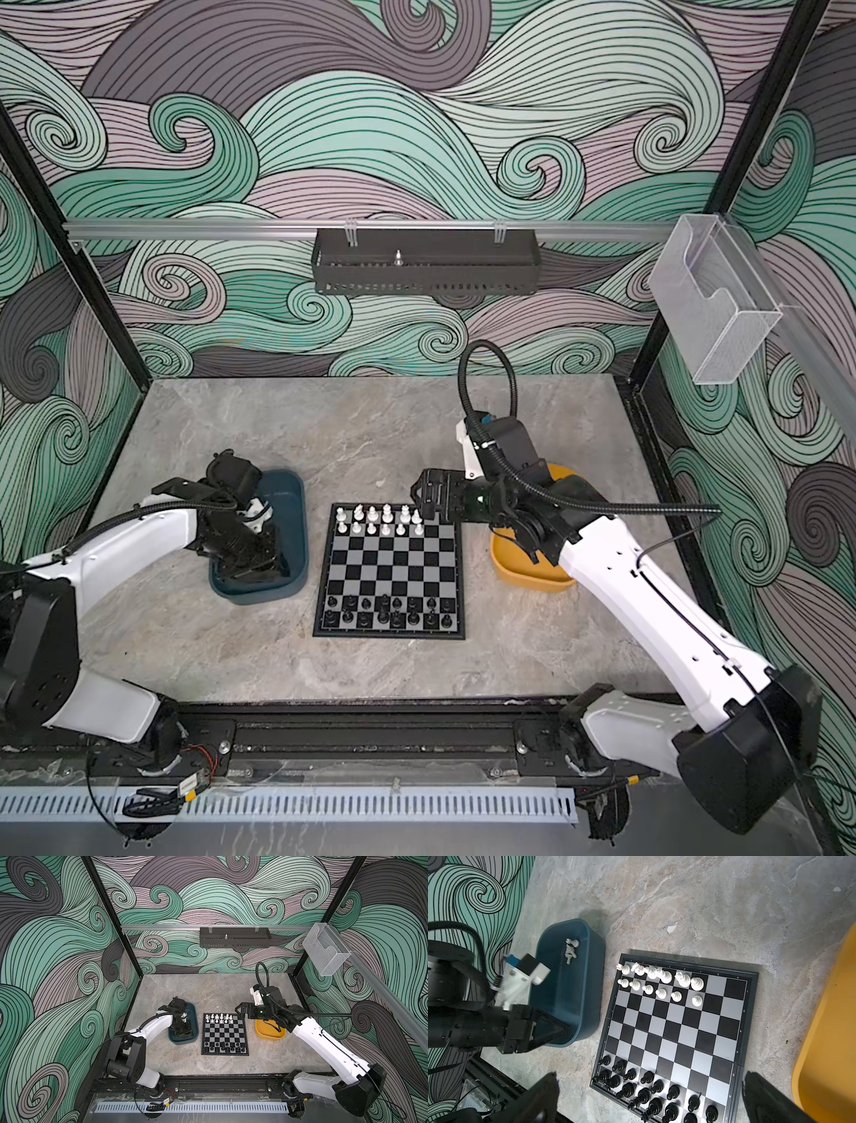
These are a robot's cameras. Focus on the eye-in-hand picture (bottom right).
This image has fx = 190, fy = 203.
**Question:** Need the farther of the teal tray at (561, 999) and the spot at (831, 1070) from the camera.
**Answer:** The teal tray at (561, 999) is the more distant one.

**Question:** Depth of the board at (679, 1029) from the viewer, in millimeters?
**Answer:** Estimated at 305 mm.

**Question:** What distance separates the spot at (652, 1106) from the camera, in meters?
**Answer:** Its depth is about 0.300 m.

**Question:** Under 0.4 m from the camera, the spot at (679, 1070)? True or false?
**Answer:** True.

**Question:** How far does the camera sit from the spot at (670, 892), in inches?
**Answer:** It's roughly 14.6 in from the lens.

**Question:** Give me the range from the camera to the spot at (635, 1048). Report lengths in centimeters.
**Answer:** I'd say 34.0 cm.

